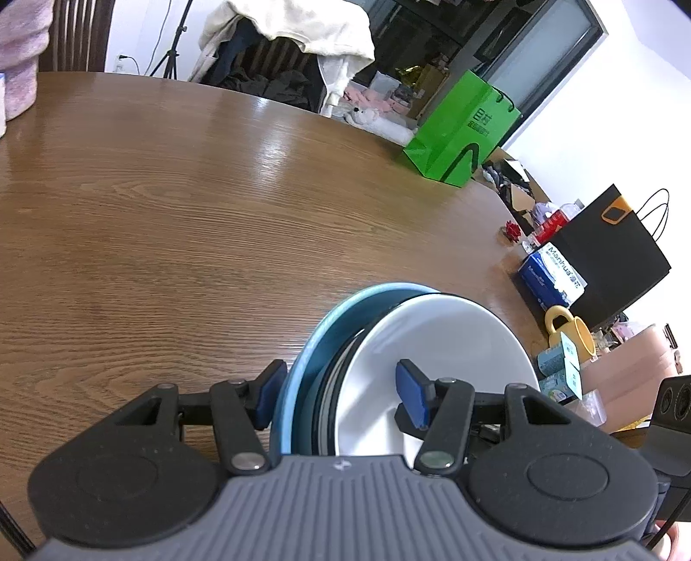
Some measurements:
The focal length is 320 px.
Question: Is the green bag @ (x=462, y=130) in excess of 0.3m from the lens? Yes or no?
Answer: yes

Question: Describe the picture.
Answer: A black gripper holds a stack of bowls or plates over a brown wooden table, with a green bag, boxes and a yellow mug toward the right.

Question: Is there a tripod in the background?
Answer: Yes, there is.

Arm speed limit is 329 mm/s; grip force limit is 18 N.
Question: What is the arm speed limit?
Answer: 329 mm/s

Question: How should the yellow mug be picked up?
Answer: Grip it gently by its handle.

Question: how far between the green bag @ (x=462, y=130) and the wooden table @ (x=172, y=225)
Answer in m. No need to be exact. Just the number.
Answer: 0.62

